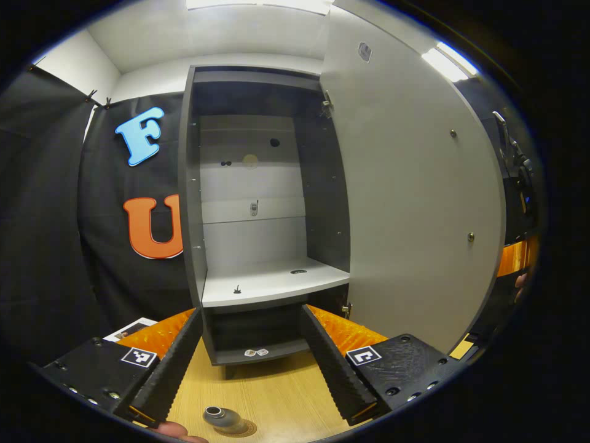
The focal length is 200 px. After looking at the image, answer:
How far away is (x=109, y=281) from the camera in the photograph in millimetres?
529

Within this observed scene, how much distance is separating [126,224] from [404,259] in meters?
0.93

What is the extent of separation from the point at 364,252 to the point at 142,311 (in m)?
0.91

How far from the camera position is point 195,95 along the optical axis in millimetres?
377

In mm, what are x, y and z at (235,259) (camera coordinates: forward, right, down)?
(588, -184, 137)

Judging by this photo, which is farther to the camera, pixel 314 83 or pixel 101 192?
pixel 101 192

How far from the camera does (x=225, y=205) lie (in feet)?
1.91

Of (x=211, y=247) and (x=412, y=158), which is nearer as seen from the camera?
(x=412, y=158)

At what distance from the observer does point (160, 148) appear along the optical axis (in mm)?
672

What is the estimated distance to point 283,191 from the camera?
26.08 inches

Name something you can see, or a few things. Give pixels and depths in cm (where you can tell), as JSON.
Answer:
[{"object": "round brown coaster", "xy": [239, 429]}, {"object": "grey cabinet", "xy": [192, 203]}, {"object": "white shelf", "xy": [268, 283], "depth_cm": 42.2}]

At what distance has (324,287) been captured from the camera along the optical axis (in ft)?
1.33

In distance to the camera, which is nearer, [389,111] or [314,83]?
[389,111]

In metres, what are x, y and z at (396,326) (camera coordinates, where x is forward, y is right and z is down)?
(0.303, 0.216, 0.229)

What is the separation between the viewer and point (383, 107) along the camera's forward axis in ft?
0.98

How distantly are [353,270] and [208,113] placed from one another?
703 millimetres

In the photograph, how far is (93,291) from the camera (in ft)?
1.51

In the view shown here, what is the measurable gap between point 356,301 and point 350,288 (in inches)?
1.61
